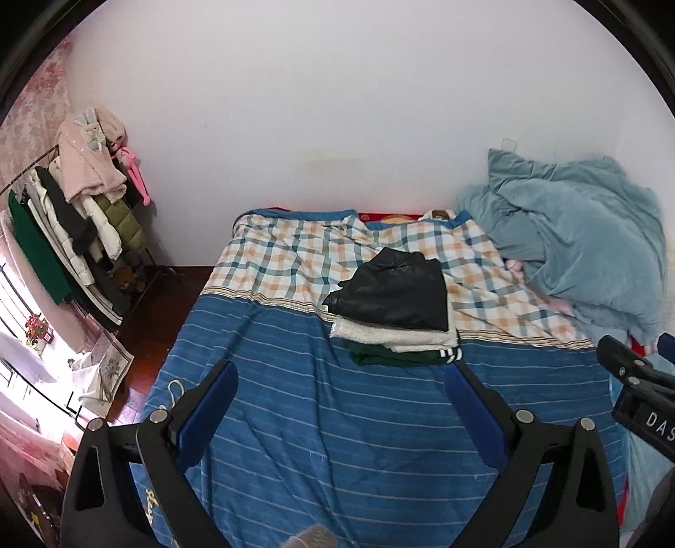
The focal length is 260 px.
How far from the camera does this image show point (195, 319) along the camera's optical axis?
29.90 inches

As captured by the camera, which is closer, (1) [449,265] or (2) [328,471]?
(2) [328,471]

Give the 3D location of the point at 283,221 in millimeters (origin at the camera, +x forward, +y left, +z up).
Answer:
(1134, 271, 290)

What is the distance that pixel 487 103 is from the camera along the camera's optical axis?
76.3 centimetres

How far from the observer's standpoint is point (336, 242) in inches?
39.55

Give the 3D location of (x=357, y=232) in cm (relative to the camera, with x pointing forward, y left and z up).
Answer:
(104.2, -5.7, 21.3)

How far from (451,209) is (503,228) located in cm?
38.4

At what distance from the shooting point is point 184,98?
2.893 ft

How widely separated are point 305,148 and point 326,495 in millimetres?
1247

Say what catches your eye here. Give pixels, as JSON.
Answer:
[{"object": "clothes rack", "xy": [71, 219]}]

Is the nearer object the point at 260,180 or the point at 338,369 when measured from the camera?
the point at 338,369

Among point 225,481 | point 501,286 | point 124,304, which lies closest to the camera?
point 225,481

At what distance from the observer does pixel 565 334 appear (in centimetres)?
59.9

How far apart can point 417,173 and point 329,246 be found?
53.0 cm

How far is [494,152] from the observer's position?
88.3cm

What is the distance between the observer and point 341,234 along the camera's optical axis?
1.040 m

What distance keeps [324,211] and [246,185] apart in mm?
440

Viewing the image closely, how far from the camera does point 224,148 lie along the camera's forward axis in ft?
3.552
